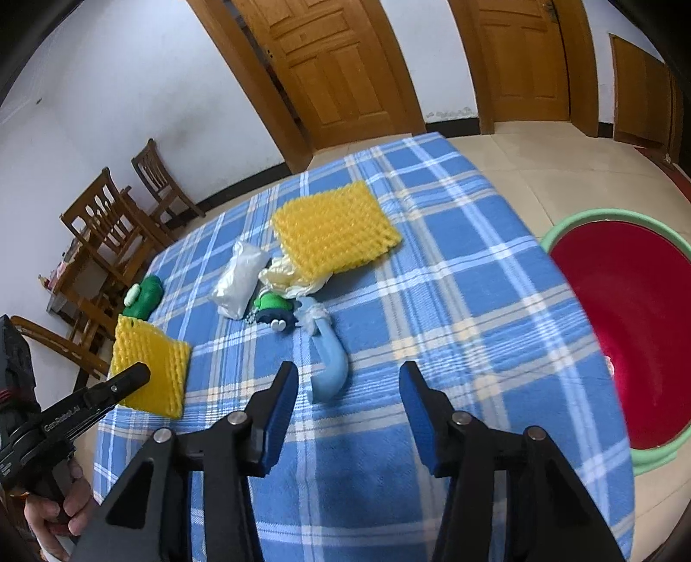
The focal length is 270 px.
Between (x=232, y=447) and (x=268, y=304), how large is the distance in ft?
0.438

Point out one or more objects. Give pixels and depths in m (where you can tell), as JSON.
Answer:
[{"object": "flat yellow net", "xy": [336, 234]}, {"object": "green toy keychain", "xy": [271, 305], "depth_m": 0.188}, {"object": "light blue scoop", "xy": [330, 363], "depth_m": 0.148}, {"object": "held net", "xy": [155, 369]}]

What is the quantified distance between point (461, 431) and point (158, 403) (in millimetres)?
226

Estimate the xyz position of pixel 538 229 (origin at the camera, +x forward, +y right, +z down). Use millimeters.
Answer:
(785, 726, -269)

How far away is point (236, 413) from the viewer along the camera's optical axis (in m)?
0.078

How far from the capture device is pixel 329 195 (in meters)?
0.178

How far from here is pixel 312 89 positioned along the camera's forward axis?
4.709ft

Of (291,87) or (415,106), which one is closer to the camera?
(415,106)

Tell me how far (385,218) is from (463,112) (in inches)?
64.23

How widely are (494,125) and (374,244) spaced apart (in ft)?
6.213

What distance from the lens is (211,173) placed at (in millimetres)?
1781

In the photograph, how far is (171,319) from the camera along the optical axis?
27.6cm

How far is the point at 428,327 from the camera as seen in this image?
15.2cm

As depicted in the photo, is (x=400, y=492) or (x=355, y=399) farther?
(x=355, y=399)

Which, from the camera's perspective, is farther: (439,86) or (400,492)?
(439,86)

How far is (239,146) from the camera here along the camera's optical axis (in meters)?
1.586

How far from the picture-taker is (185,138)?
1485 millimetres

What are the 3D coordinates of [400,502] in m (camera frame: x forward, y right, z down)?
(0.102, 0.027, 0.100)
